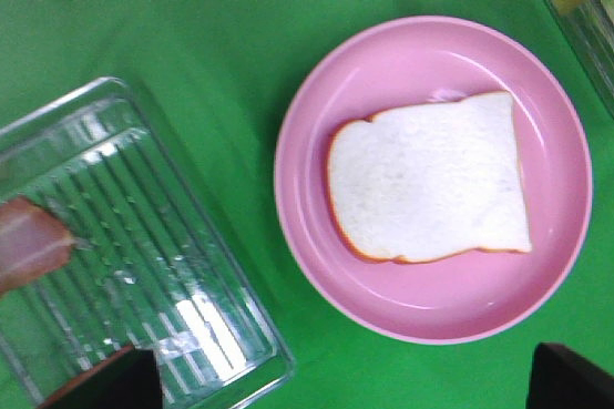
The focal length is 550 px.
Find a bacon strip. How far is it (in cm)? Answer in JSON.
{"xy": [31, 243], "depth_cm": 33.8}
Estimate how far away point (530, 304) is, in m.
0.362
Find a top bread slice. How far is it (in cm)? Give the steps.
Location: (423, 177)
Endpoints: (329, 195), (518, 170)
Size in pixels = √((518 - 329)² + (195 - 170)²) = 191 px
Real size ≈ 12.7 cm
Distance = focal length · real size / size in pixels = 550 · 12.7 / 191 = 36.6 cm
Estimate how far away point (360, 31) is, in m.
0.335
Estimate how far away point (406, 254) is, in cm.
35.3
